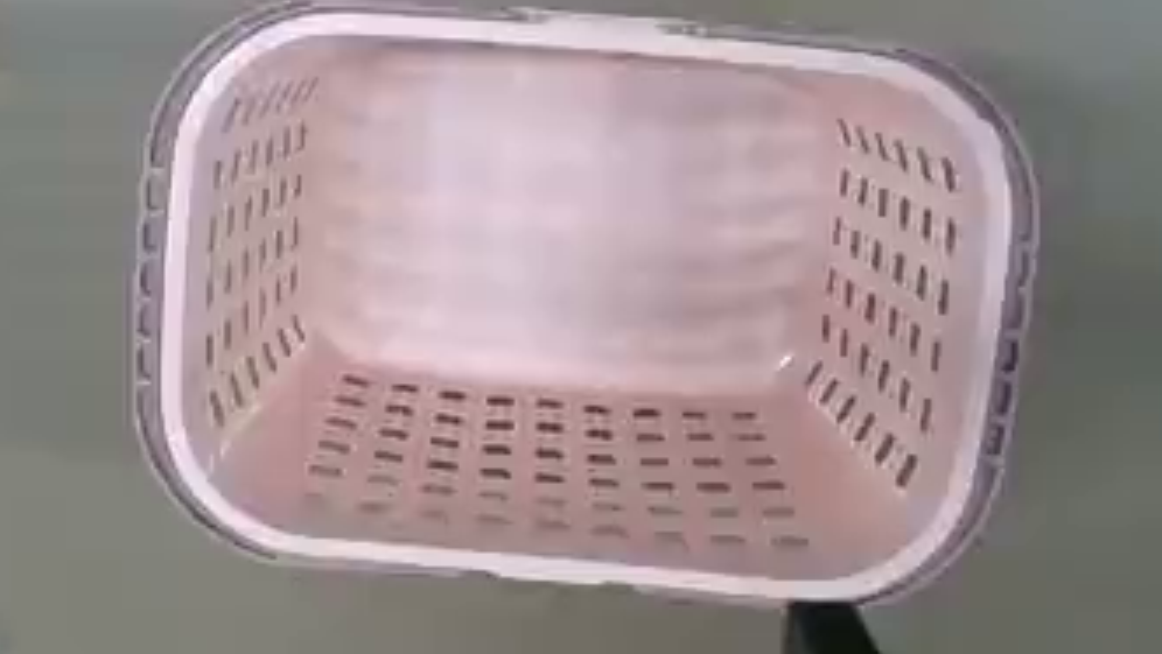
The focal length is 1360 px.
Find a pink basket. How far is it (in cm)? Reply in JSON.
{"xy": [540, 299], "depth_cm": 63.4}
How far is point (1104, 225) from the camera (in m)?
0.62
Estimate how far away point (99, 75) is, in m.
0.63
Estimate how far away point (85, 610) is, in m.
0.67
